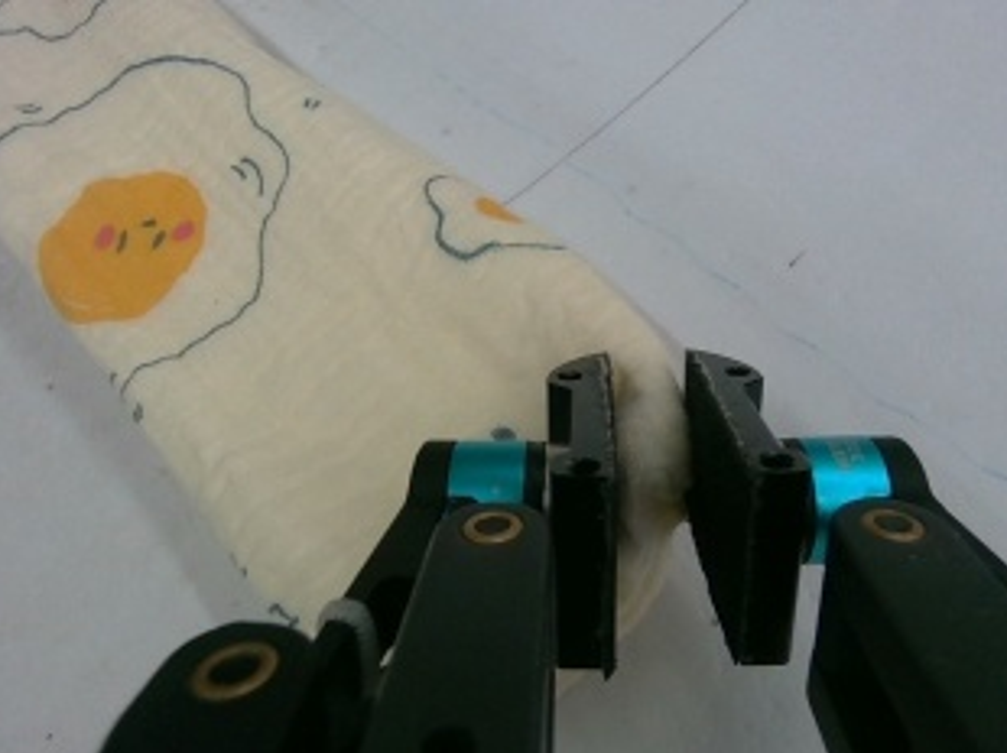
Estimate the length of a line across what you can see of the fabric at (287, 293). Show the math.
True span ≈ 6.5 cm
Edges: (132, 409), (450, 173)
Apparent span = sqrt((450 - 132)^2 + (409 - 173)^2) = 396 px
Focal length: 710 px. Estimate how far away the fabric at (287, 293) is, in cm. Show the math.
Distance = focal length * true span / apparent span = 710 * 6.5 / 396 = 11.7 cm
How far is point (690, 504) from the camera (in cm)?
9.6
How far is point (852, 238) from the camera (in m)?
0.138
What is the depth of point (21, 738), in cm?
12.8
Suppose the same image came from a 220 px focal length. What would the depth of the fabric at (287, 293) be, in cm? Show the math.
Distance = focal length * true span / apparent span = 220 * 6.5 / 396 = 3.6 cm
